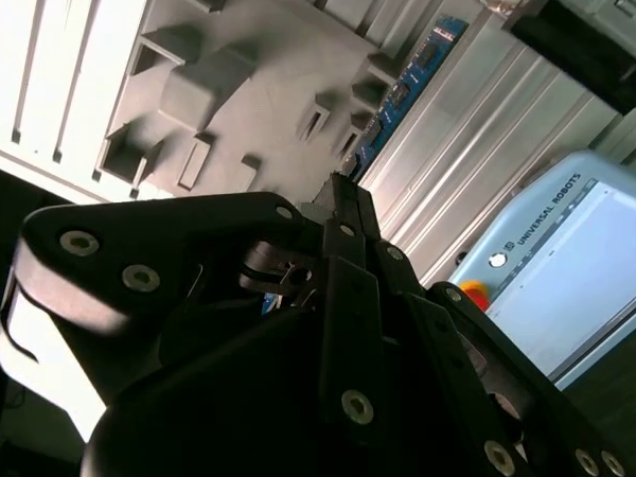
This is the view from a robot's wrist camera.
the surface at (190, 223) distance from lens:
3.7 in.
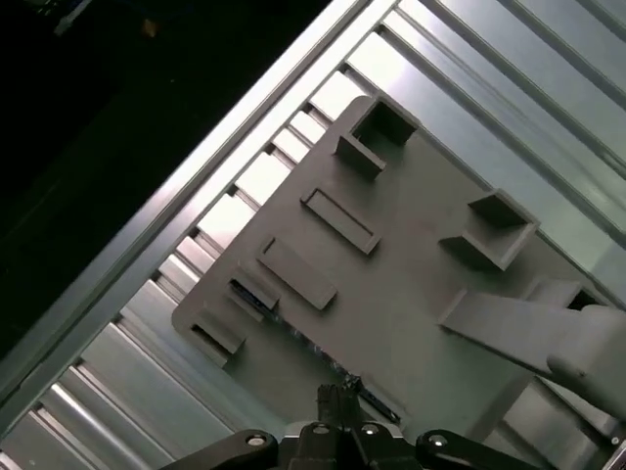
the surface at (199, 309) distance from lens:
10.3 in.
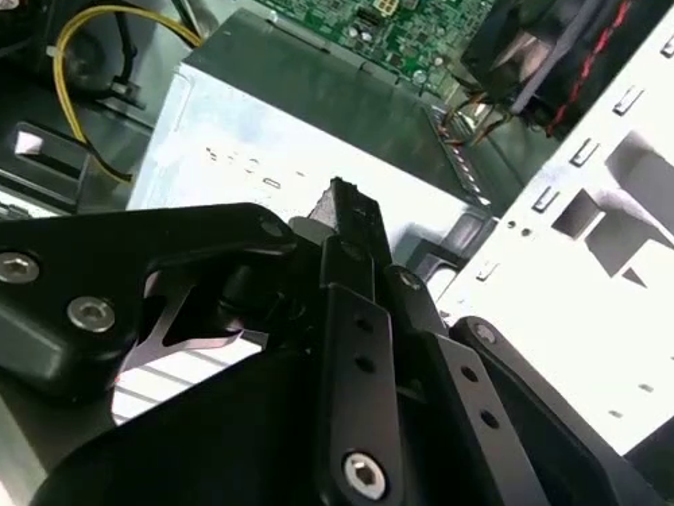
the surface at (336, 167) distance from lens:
8.5 in.
